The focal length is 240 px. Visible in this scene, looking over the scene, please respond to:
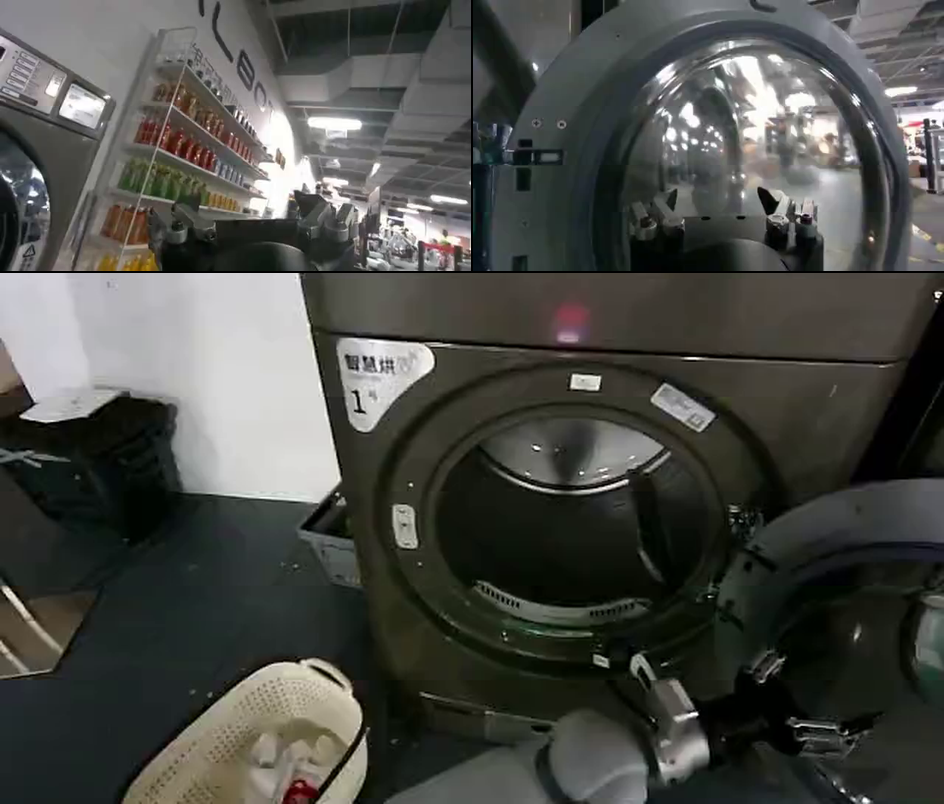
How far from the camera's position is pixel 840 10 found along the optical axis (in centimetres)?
580.9
